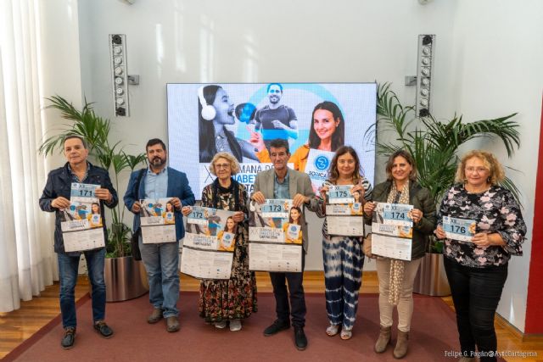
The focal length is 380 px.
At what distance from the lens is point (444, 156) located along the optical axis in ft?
12.4

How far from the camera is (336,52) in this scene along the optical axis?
14.9 ft

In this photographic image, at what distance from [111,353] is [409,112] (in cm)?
399

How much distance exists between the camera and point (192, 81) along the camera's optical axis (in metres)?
4.59

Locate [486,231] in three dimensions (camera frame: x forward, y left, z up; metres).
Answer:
(2.26, -1.28, -0.30)

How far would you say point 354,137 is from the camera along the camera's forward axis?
4590 mm

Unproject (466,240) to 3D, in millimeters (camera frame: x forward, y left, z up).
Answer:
(2277, -1164, -355)

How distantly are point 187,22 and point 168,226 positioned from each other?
2.65 m

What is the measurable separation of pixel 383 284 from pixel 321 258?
2062 millimetres

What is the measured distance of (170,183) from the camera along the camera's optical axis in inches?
124

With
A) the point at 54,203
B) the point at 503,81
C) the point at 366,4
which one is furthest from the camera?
the point at 366,4

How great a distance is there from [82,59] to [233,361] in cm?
365

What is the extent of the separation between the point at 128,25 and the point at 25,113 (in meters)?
1.54

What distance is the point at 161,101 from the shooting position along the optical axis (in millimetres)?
4594

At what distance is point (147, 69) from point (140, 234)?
228 centimetres

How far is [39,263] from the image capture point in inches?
160

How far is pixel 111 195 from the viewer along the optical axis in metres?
2.97

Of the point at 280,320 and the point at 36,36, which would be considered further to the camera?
the point at 36,36

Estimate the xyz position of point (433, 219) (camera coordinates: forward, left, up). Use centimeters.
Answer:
(260, -111, -26)

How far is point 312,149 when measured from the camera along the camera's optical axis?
4.61m

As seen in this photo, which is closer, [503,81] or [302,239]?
[302,239]

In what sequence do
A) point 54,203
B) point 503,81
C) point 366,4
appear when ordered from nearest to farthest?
point 54,203 < point 503,81 < point 366,4

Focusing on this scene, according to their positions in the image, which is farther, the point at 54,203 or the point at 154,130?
the point at 154,130
